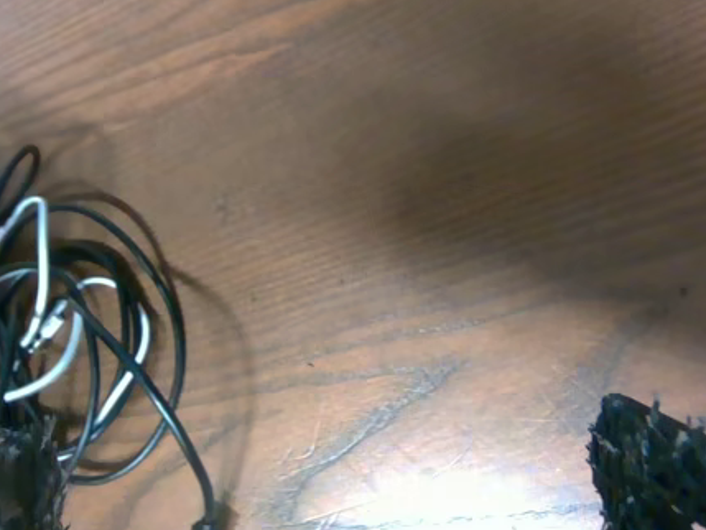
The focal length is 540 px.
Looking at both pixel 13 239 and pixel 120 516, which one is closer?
pixel 120 516

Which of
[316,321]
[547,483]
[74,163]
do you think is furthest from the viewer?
[74,163]

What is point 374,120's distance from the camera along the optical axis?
0.264 metres

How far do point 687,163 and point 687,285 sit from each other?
0.049 m

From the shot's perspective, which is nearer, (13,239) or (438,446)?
(438,446)

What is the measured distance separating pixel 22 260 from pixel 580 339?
30.5 centimetres

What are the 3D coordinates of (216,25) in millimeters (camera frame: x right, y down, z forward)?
(-78, -137, 299)

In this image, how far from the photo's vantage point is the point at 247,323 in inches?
10.40

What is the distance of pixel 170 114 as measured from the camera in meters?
0.297

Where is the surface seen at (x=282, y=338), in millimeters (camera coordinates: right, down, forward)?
(-35, 36, 258)

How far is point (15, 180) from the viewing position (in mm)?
323

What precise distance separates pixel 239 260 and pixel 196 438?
0.092 metres

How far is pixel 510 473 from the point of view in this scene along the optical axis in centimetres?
22.3

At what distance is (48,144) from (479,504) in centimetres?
31.5

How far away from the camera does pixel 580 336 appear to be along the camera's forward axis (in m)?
0.225

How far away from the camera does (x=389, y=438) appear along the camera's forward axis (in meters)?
0.238

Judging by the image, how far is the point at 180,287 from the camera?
0.278 meters

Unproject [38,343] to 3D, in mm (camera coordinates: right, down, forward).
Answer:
(-181, 45, 292)

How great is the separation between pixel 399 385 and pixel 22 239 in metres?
0.245

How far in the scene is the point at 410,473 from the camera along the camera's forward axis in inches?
9.18

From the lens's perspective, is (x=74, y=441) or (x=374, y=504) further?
(x=74, y=441)

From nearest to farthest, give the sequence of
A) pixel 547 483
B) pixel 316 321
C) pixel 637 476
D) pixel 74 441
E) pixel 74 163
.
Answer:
pixel 637 476 < pixel 547 483 < pixel 316 321 < pixel 74 441 < pixel 74 163

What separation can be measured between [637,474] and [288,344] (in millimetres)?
188
